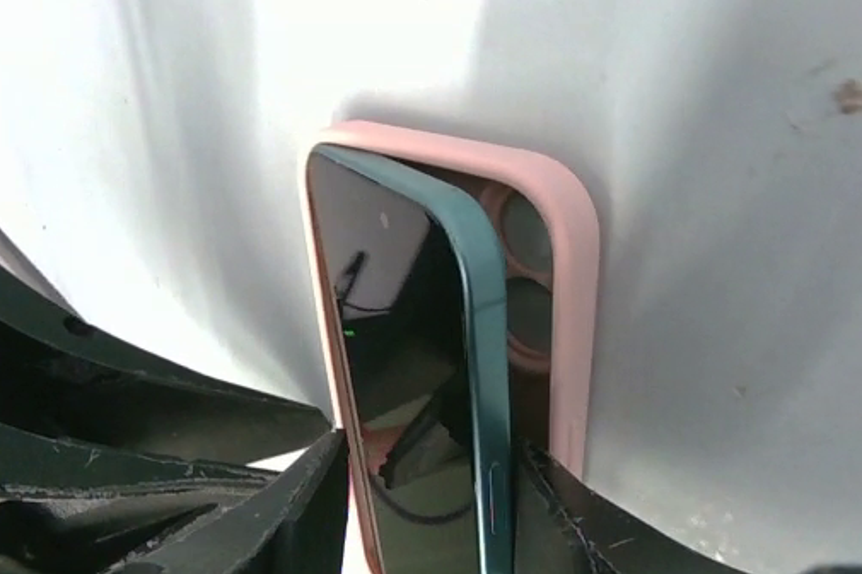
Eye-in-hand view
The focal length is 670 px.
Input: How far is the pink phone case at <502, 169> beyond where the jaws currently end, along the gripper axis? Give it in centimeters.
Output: 1.8
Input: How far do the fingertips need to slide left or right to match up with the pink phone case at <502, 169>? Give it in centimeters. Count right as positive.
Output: 1.3
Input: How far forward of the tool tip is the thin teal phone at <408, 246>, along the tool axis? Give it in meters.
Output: 0.016
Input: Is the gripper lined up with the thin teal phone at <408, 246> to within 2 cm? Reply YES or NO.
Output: NO
